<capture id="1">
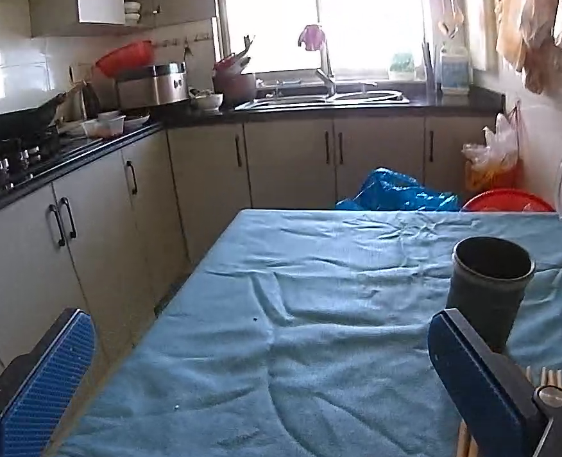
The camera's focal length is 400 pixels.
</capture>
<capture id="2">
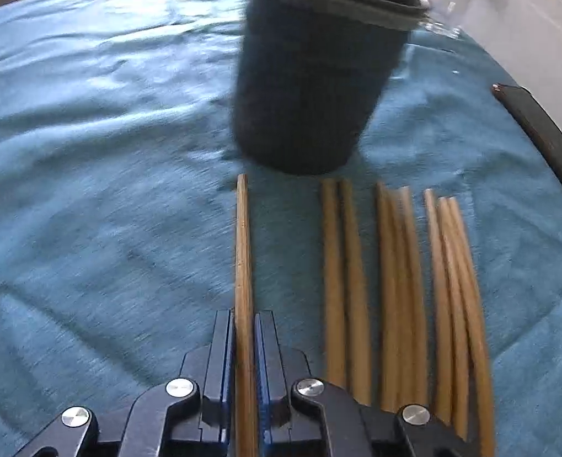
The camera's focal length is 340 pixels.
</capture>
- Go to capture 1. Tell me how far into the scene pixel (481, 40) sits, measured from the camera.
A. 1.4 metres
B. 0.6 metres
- A
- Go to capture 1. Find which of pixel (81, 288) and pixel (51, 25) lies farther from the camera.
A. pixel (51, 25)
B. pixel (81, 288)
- A
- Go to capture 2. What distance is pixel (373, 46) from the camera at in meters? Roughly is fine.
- 0.1 metres.
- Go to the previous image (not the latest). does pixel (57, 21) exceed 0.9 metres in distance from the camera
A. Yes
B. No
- A
